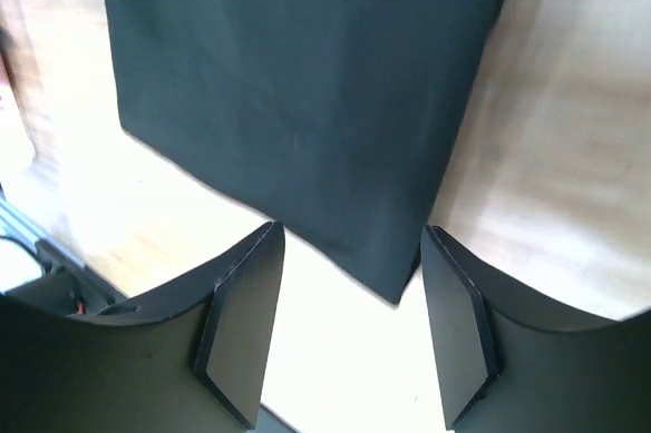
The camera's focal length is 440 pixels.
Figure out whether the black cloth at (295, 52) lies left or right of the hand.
left
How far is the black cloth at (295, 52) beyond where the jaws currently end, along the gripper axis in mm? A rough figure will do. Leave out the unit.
72
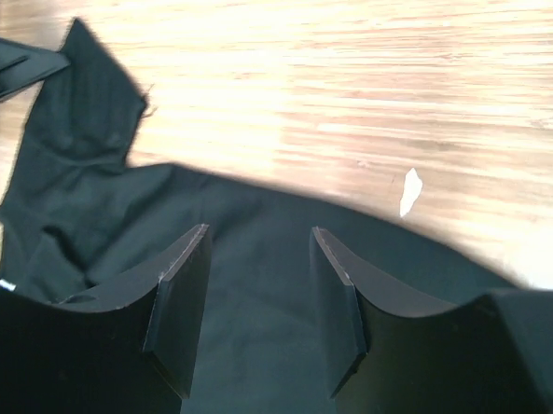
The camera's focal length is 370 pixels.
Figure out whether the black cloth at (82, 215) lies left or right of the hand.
left
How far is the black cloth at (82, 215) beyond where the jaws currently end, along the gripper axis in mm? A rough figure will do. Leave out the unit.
146
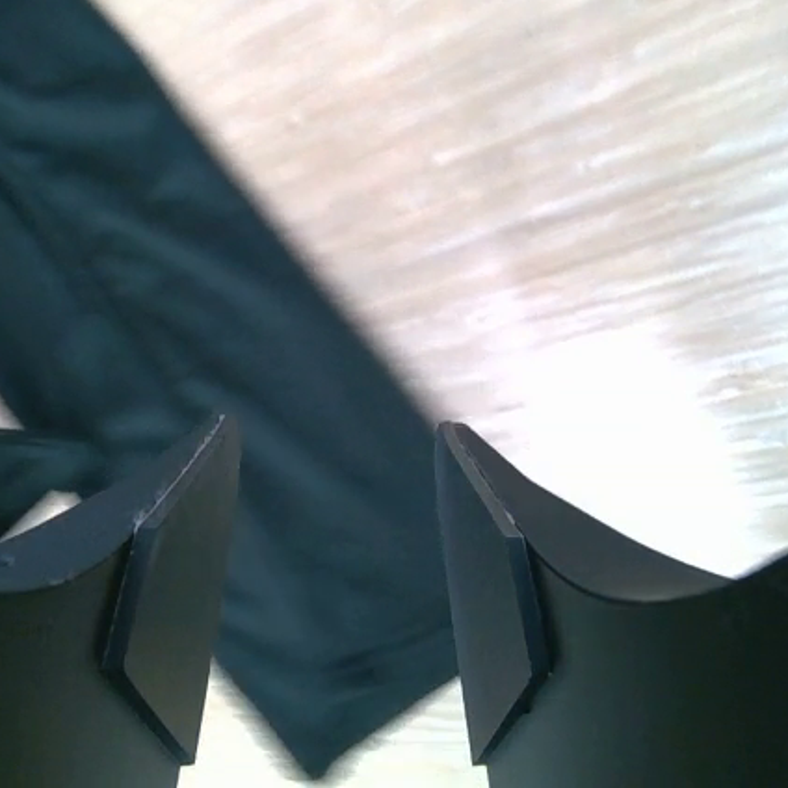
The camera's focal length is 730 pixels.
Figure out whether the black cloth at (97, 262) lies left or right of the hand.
left
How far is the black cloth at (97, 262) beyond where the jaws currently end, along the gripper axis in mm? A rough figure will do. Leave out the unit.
197
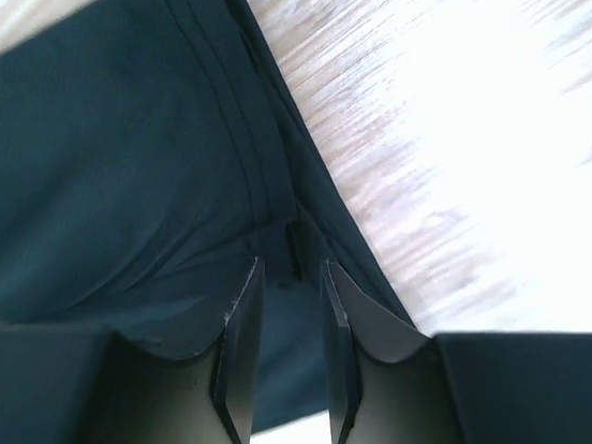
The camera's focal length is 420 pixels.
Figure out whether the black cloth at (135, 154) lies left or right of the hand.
left
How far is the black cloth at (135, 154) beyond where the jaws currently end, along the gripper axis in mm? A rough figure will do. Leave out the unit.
48
